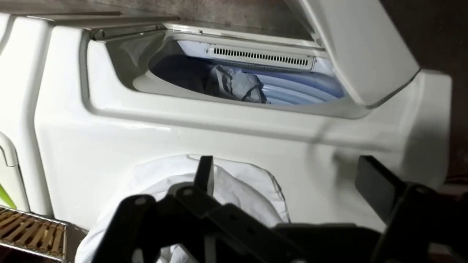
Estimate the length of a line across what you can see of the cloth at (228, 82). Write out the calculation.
True span ≈ 20.1 cm
Endpoints: (208, 78), (262, 91)
Span in pixels = √((262 - 208)² + (91 - 78)²) = 56 px
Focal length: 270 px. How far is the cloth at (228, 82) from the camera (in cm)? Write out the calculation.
Distance = focal length · true span / span in pixels = 270 · 20.1 / 56 = 96.9 cm
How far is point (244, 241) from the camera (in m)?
0.081
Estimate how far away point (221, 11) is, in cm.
119.5
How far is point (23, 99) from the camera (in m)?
0.435
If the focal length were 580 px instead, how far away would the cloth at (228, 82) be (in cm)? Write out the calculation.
Distance = focal length · true span / span in pixels = 580 · 20.1 / 56 = 208.2 cm
